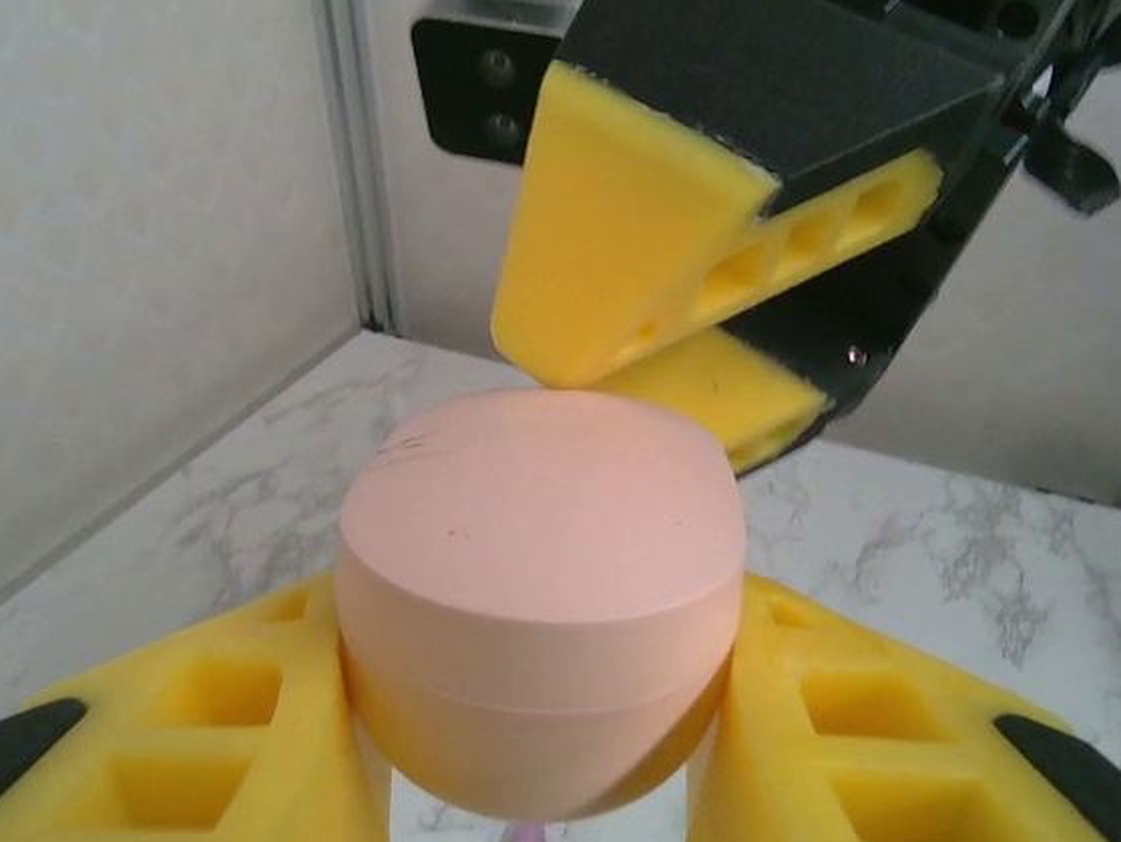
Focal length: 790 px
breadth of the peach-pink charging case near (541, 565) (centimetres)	3.6
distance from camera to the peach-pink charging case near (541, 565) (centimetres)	6.5
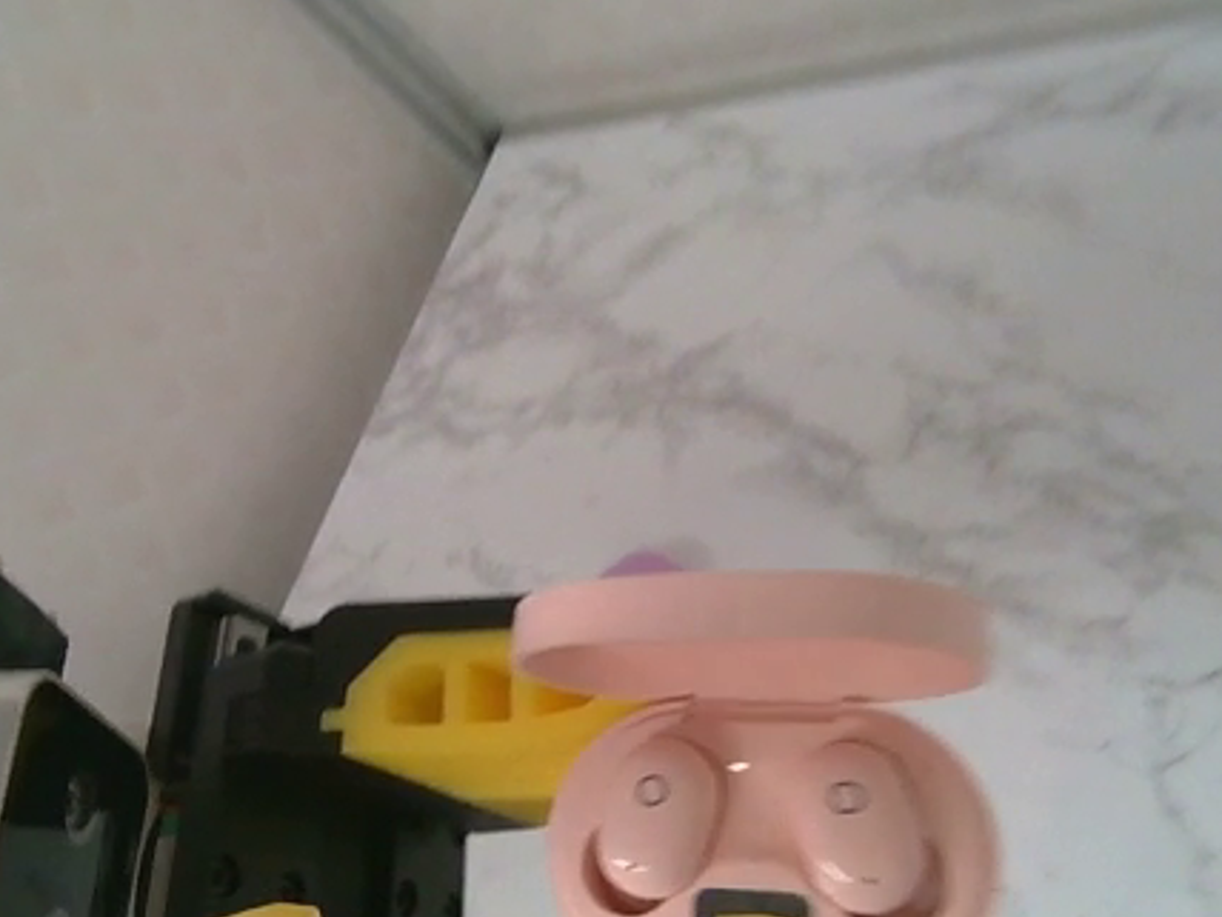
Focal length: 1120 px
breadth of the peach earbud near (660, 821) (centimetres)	1.5
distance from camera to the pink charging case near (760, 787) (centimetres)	15.1
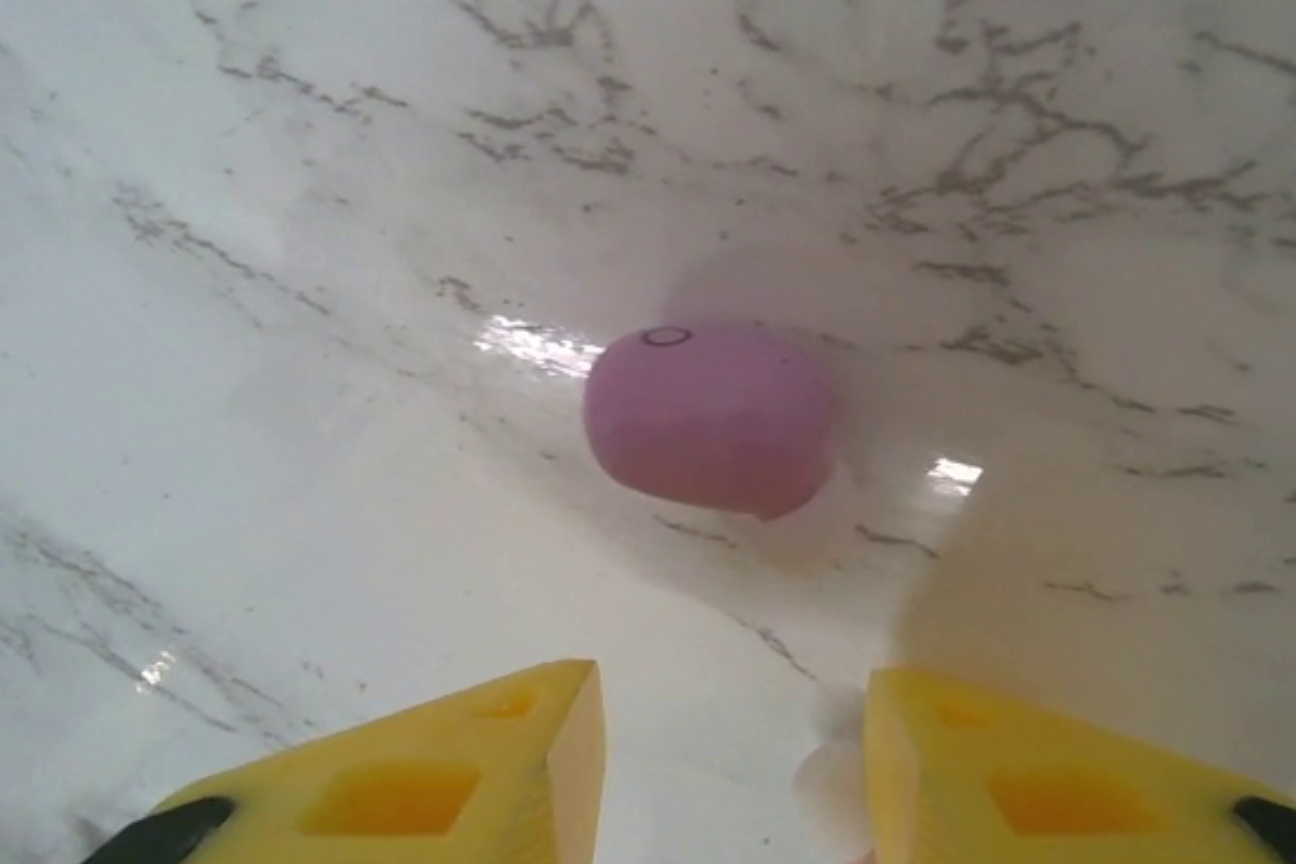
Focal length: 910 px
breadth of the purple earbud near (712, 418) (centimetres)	2.1
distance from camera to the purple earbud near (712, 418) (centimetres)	7.2
